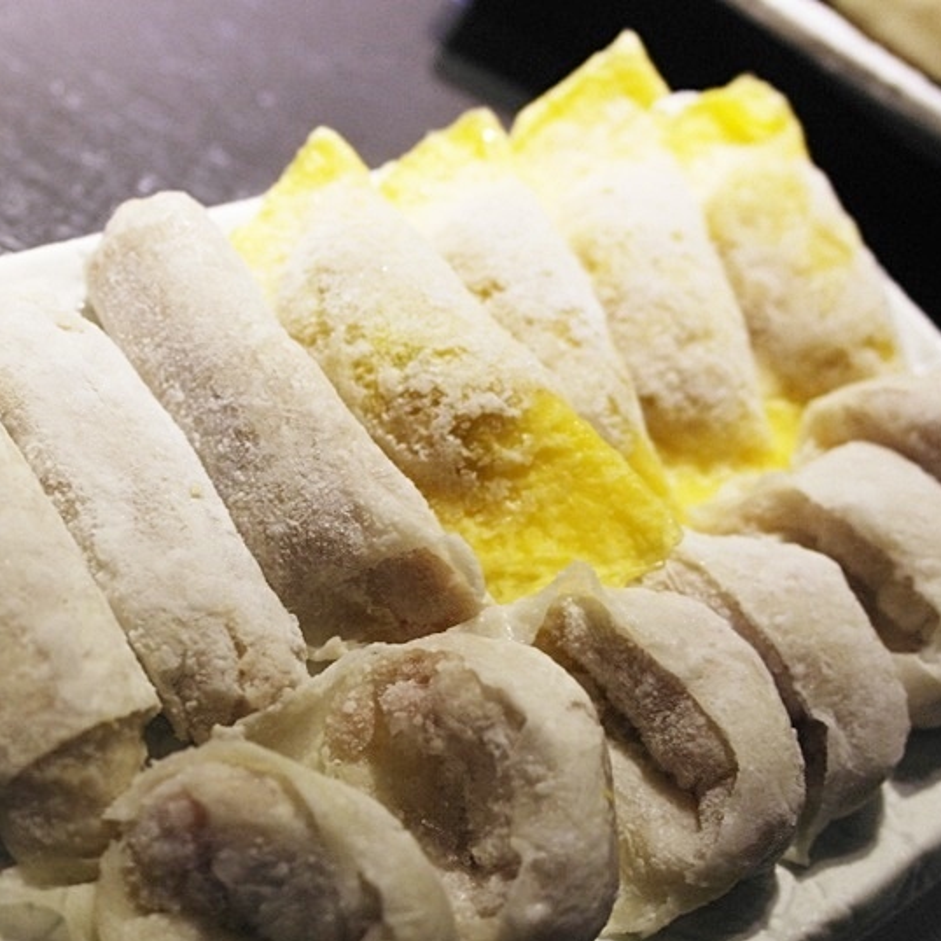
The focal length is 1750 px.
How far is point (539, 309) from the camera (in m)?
0.289
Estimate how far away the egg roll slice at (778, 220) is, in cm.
33.0
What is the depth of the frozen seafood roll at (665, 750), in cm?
24.6
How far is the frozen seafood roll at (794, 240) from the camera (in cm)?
33.0
